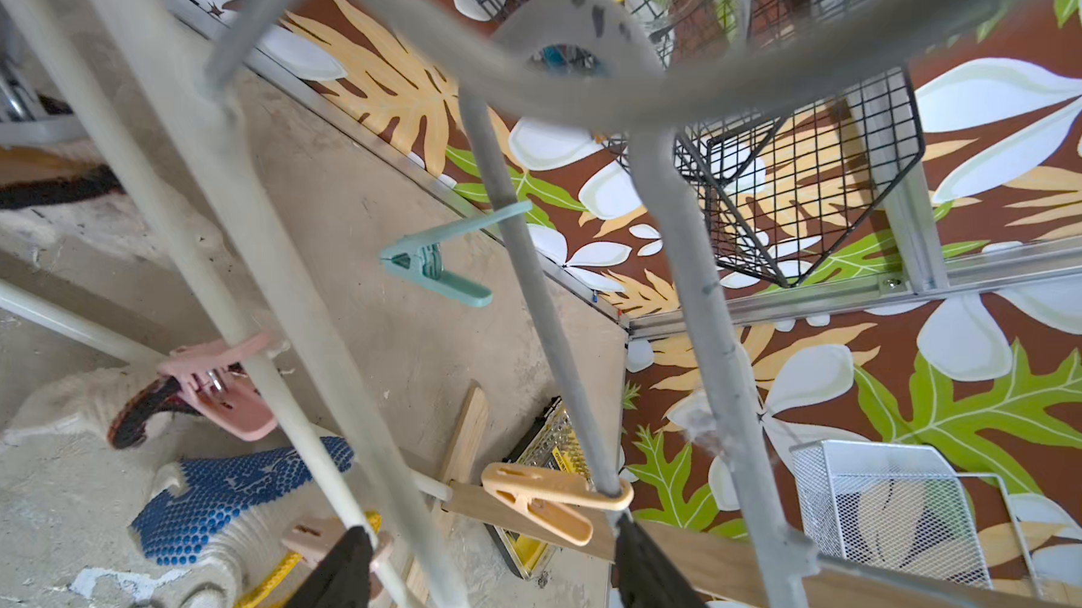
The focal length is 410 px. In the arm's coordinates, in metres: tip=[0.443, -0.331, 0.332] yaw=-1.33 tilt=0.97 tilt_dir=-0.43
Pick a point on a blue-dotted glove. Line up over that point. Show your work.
Blue-dotted glove: at (224, 495)
Spot straight below the gripper: (231, 461)
Offset right in the picture ≈ -0.009 m
Offset up in the picture ≈ -0.018 m
Picture right, in the arm's axes = (cos(yaw), sin(yaw)) = (cos(-1.33), sin(-1.33)) = (0.238, -0.971)
Picture up, in the arm's axes = (-sin(yaw), cos(yaw)) = (0.971, 0.238)
Move = offset right × picture right + offset up × picture up = -0.009 × (0.238, -0.971) + (-0.018) × (0.971, 0.238) = (-0.020, 0.004) m
New position = tip + move = (0.443, -0.331) + (-0.020, 0.004) = (0.423, -0.327) m
Distance to move = √((-0.020)² + 0.004²) = 0.02040 m
Lined up before the move (within 0.02 m)? 0.02040 ≥ 0.02, so no
